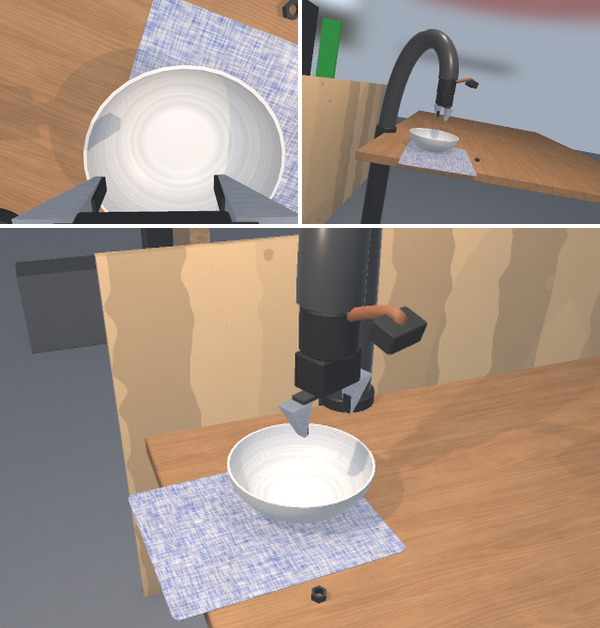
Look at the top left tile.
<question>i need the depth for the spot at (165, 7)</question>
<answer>236mm.</answer>
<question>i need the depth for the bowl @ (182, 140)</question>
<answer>272mm.</answer>
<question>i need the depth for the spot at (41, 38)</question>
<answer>257mm.</answer>
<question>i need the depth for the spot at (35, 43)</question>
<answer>259mm.</answer>
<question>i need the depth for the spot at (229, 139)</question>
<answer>263mm.</answer>
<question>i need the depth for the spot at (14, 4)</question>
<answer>249mm.</answer>
